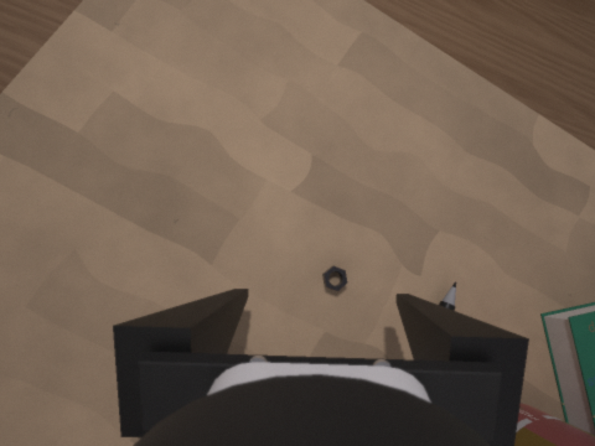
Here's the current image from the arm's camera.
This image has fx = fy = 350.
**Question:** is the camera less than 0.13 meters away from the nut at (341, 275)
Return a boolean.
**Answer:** False

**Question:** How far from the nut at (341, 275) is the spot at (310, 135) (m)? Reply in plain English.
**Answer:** approx 0.089 meters

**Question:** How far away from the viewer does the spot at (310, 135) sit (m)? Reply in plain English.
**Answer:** The spot at (310, 135) sits about 0.221 meters away.

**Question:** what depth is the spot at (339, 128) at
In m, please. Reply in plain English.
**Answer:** The depth is 0.224 meters.

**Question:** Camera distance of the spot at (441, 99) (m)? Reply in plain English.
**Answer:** Roughly 0.236 meters.

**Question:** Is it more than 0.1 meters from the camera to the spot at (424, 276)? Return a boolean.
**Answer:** True

